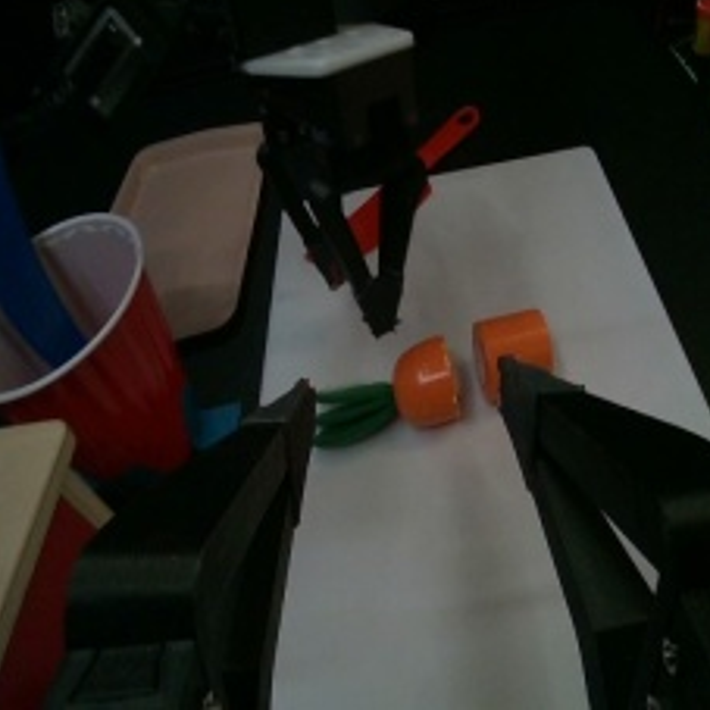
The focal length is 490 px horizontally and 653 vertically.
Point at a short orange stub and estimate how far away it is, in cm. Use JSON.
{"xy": [426, 386], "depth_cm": 27.4}
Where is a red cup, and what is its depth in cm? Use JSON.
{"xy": [120, 395], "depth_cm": 24.1}
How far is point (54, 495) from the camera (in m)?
0.19
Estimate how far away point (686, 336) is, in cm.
31.0
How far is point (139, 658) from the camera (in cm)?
6.9
